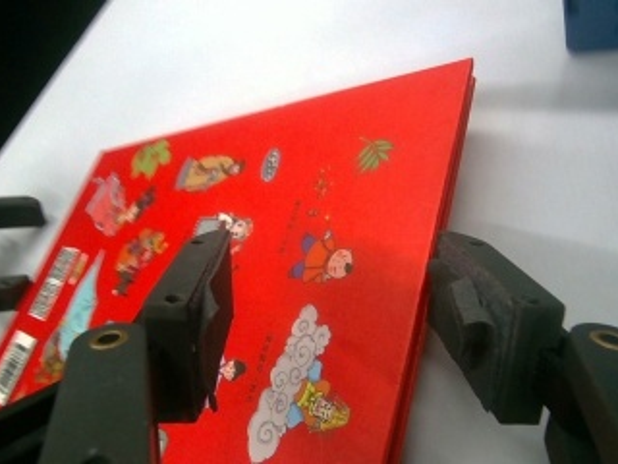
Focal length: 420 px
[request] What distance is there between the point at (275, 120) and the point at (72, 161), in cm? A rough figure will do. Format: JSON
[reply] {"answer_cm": 24}
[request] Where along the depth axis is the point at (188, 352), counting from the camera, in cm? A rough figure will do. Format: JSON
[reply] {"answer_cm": 7}
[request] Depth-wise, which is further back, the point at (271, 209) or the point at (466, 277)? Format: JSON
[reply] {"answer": "point at (271, 209)"}
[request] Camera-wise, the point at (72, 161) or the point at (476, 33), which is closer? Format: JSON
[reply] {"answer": "point at (476, 33)"}
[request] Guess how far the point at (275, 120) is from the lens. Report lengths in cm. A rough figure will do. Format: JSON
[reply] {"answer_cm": 18}
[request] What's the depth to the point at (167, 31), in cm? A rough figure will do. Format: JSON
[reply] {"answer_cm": 35}
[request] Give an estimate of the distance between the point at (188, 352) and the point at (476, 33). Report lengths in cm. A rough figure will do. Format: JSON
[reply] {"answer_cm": 17}
